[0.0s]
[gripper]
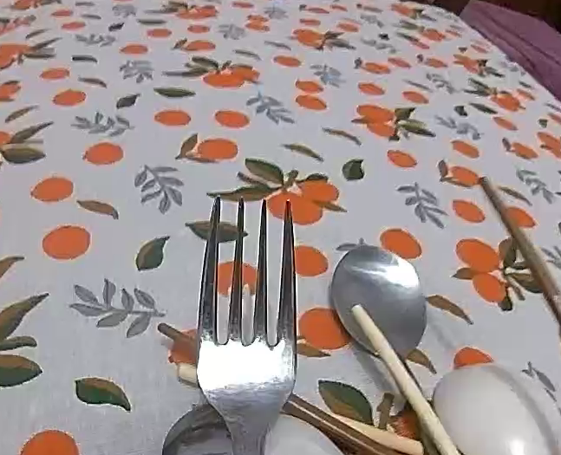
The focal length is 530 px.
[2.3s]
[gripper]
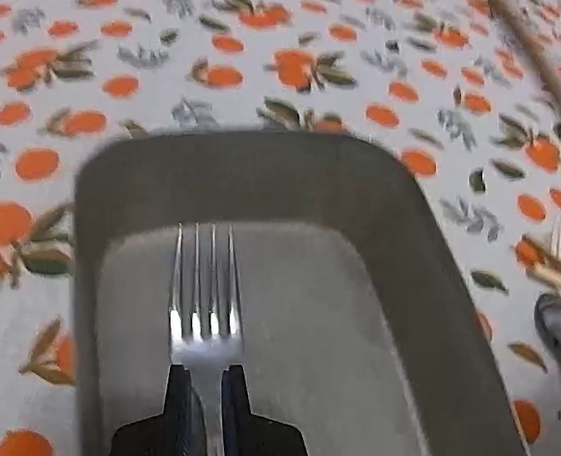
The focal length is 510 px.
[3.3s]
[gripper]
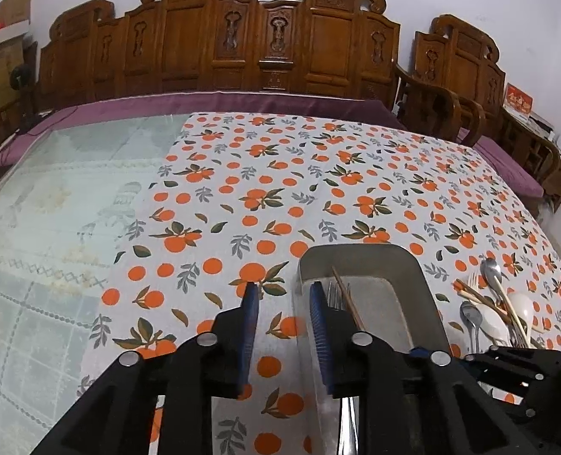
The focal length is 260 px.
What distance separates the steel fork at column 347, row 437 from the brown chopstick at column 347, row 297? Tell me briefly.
Roughly 5.5 inches in a straight line.
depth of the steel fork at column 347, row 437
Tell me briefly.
Around 6.2 inches.
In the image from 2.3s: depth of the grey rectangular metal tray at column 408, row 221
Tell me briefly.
I'd say 7.5 inches.
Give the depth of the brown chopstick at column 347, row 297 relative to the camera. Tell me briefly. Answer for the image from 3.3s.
That's 9.9 inches.
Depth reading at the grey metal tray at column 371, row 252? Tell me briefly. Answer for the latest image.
Estimated at 10.0 inches.
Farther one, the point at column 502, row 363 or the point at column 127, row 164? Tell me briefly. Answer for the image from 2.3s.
The point at column 502, row 363, by depth.
